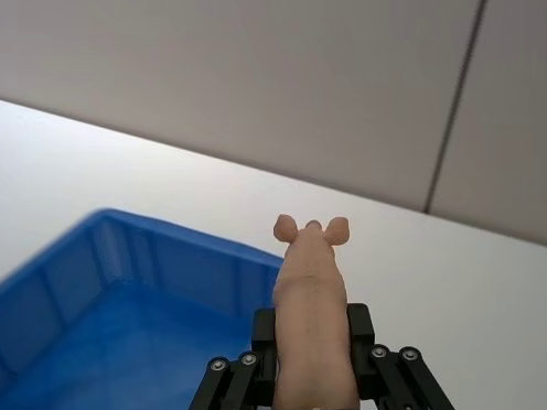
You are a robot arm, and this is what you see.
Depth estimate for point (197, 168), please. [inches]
21.4 in

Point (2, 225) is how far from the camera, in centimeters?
45.2 cm

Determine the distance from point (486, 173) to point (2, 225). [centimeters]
50.4 cm

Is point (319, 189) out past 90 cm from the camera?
no

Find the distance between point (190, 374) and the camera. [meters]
0.308 m

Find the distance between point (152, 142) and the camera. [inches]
23.3 in

